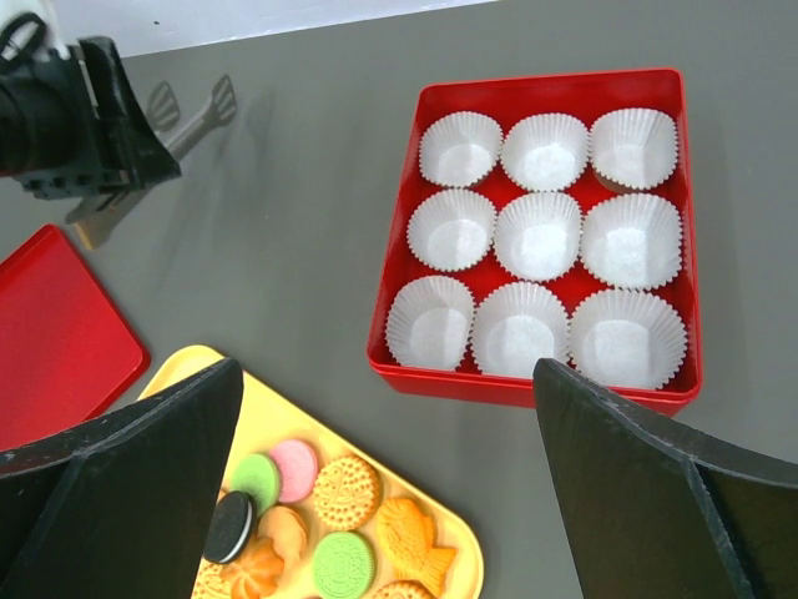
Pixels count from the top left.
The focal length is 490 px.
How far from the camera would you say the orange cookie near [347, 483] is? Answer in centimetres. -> roughly 33.6 cm
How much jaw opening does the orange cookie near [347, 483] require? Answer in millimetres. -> roughly 48 mm
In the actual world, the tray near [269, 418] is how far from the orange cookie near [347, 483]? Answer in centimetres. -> roughly 8.8 cm
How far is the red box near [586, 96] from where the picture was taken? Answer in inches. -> roughly 15.6 in
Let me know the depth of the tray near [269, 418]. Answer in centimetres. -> roughly 38.4 cm
